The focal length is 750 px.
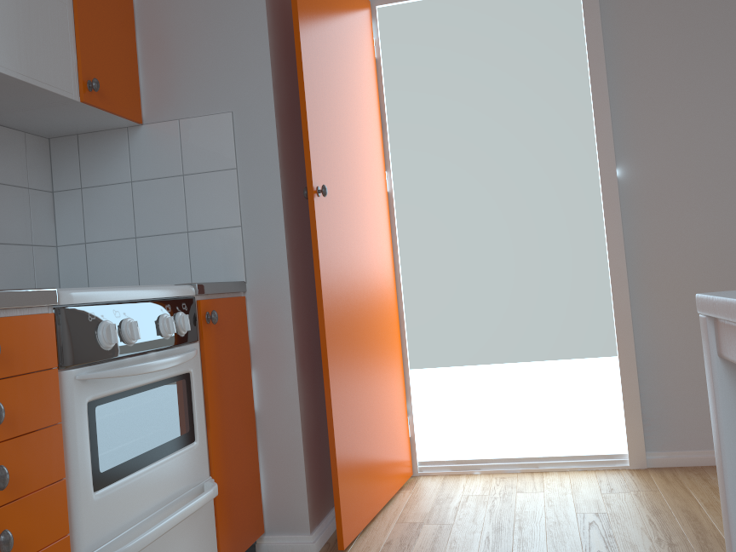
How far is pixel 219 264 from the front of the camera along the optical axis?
2.43 metres

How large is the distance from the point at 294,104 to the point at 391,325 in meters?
0.98

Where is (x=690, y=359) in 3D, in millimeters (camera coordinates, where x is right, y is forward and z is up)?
(1271, 2996, -327)

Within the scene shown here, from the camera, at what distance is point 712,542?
2180 millimetres

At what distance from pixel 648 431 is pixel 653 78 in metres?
1.41

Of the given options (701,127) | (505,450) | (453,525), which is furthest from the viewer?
(505,450)

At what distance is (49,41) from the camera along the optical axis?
203cm

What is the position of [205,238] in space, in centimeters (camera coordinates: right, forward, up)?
(-53, 244, 12)

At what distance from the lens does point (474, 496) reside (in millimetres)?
2837

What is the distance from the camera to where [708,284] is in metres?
2.98

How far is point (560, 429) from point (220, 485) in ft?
24.7

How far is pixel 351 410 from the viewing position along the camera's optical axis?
8.25 ft

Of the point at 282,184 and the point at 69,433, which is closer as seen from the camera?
the point at 69,433

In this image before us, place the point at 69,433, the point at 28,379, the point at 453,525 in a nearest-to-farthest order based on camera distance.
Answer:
the point at 28,379 < the point at 69,433 < the point at 453,525

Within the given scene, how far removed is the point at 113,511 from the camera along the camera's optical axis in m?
1.58

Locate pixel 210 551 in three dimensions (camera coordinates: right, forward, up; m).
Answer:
(-0.41, 2.01, -0.73)

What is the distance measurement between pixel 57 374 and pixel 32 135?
1338 millimetres

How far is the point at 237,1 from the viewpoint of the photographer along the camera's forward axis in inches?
95.3

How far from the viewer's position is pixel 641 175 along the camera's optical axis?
3.03 metres

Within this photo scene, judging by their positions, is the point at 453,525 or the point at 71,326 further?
the point at 453,525

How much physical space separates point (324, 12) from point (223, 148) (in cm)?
62

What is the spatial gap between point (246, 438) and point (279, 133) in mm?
966
